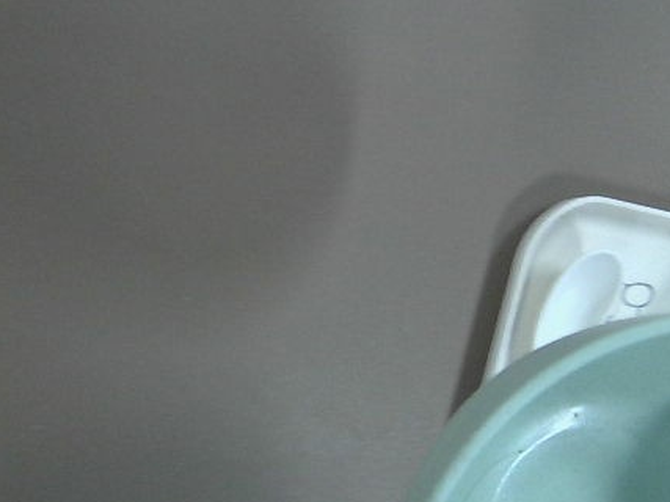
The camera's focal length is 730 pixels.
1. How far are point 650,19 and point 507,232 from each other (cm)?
11.6
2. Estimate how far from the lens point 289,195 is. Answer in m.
0.281
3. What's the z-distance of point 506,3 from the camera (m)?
0.298
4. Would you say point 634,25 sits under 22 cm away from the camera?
No.
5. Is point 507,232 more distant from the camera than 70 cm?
No.
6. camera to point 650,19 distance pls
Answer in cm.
32.4
